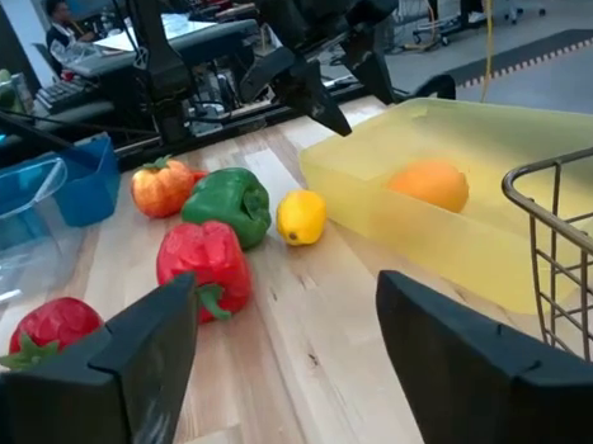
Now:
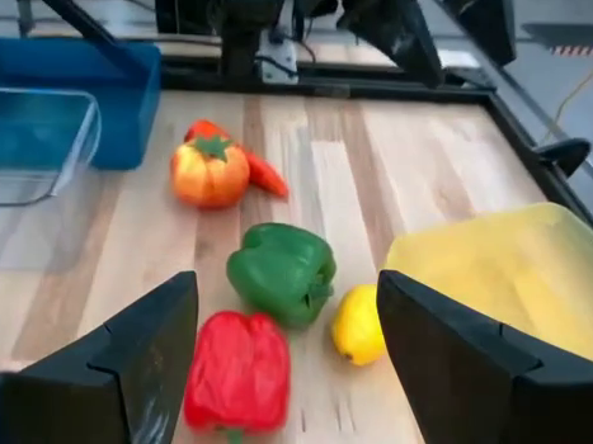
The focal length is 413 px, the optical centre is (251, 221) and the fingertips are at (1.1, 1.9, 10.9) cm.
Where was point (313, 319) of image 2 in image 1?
[262, 233]
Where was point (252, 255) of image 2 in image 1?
[196, 197]
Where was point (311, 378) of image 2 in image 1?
[274, 268]
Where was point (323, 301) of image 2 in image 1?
[265, 216]
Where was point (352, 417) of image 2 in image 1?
[313, 279]
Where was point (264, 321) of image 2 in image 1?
[211, 220]
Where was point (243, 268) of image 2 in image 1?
[192, 207]
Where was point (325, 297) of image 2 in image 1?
[265, 211]
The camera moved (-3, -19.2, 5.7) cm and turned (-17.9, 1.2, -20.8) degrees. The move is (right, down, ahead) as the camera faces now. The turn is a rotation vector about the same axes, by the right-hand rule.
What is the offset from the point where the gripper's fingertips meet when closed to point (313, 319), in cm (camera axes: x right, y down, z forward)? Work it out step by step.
Same point in image 1: (262, 233)
Lens distortion: small
Corrected for the turn = (262, 233) rotated by (17.9, -1.2, 20.8) degrees = (273, 105)
Disparity in y = 105 - 319 = -214 px
Pixels from centre = 105 - 221 = -116 px
Depth = (focal length · move down - pixels from centre · move ahead) / disparity = (413 · (-19.2) - (-116) · 5.7) / (-214) = (-7929.6 - (-661.2)) / (-214) = -7268.4 / (-214) = 34.0 cm
Right of the camera = (x - centre x) · depth / focal length = (313 - 251) · 34.0 / 413 = 5.1 cm
Down from the camera = (y - centre y) · depth / focal length = (319 - 221) · 34.0 / 413 = 8.1 cm
Offset = (right, down, depth) - fingertips = (5.1, 8.1, 34.0) - (1.1, 1.9, 10.9) = (4.0, 6.2, 23.1) cm
Would the fingertips close on that exact spot? no
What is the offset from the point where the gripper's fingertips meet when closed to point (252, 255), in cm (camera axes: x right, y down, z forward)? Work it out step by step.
Same point in image 1: (196, 197)
Lens distortion: small
Corrected for the turn = (196, 197) rotated by (17.9, -1.2, 20.8) degrees = (220, 41)
Disparity in y = 41 - 255 = -214 px
Pixels from centre = 41 - 221 = -180 px
Depth = (focal length · move down - pixels from centre · move ahead) / disparity = (413 · (-19.2) - (-180) · 5.7) / (-214) = (-7929.6 - (-1026)) / (-214) = -6903.6 / (-214) = 32.3 cm
Right of the camera = (x - centre x) · depth / focal length = (252 - 251) · 32.3 / 413 = 0.1 cm
Down from the camera = (y - centre y) · depth / focal length = (255 - 221) · 32.3 / 413 = 2.7 cm
Offset = (right, down, depth) - fingertips = (0.1, 2.7, 32.3) - (1.1, 1.9, 10.9) = (-1.0, 0.8, 21.4) cm
Would the fingertips close on that exact spot? no
